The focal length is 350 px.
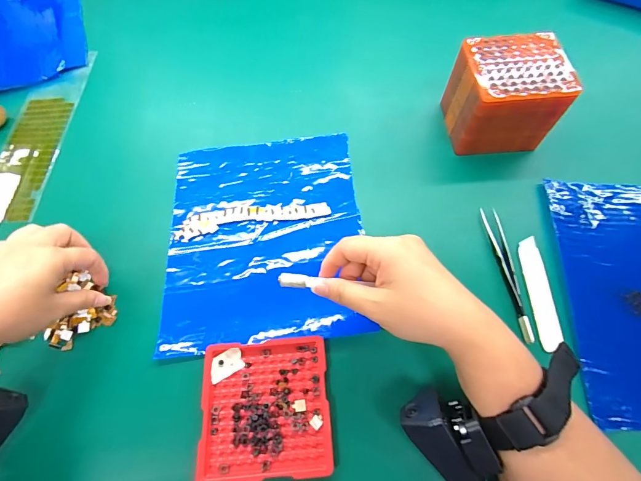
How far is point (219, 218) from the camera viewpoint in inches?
14.21

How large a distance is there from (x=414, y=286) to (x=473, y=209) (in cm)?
16.9

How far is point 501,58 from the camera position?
33.0 centimetres

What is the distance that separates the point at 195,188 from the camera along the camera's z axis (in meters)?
0.38

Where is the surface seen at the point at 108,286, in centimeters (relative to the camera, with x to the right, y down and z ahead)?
(-20.5, 4.4, 33.6)

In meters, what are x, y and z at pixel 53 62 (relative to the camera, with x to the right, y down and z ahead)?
(-0.364, -0.243, 0.474)

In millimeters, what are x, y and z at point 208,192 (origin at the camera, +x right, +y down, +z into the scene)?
(-122, -52, 377)

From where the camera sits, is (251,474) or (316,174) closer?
(251,474)

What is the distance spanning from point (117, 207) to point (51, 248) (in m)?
0.12

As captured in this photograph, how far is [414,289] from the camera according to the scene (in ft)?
0.71

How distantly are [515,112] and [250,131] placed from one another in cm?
28.1

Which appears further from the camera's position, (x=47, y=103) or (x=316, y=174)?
(x=47, y=103)

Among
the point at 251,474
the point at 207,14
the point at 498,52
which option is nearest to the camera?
the point at 251,474

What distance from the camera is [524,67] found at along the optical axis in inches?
12.65

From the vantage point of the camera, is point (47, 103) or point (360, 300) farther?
point (47, 103)

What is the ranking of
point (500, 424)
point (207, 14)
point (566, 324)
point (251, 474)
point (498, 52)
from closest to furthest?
point (500, 424) < point (251, 474) < point (566, 324) < point (498, 52) < point (207, 14)

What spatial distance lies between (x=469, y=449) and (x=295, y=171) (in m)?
0.29

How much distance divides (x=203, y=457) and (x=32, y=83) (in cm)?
51.7

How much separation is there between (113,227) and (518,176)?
432mm

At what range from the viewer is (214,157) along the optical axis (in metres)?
0.40

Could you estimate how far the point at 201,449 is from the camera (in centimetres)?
26.1

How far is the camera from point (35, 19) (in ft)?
1.69

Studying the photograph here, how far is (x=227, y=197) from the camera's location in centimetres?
37.4
